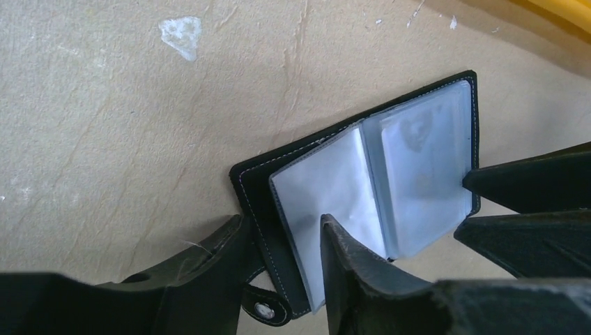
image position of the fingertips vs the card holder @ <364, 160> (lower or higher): Lower.
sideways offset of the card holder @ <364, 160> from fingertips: 4.3 cm right.
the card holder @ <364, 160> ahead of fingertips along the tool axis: 3.3 cm.
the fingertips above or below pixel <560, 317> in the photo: Above.
